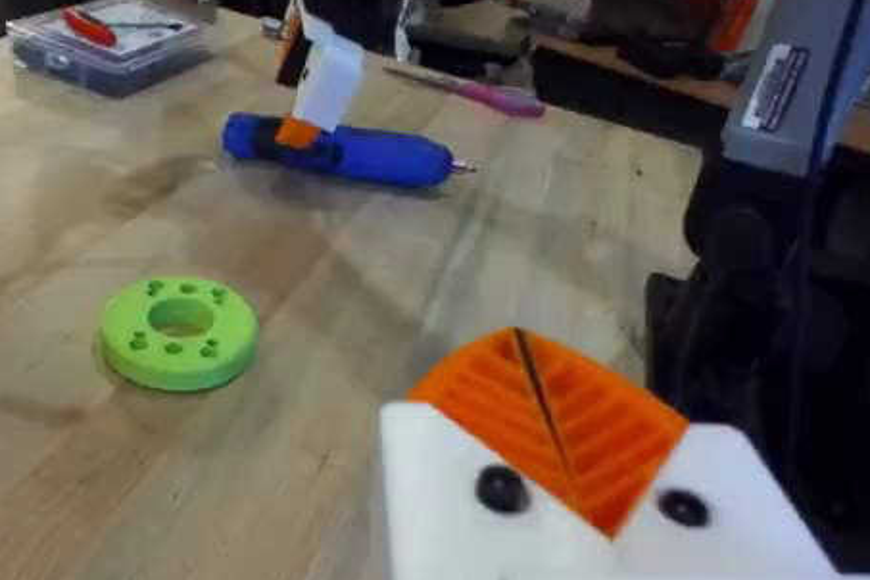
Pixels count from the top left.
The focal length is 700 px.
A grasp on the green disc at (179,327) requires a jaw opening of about 8.5 cm.
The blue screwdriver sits 61.4 cm from the camera.
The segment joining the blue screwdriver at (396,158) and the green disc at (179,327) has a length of 28.1 cm.
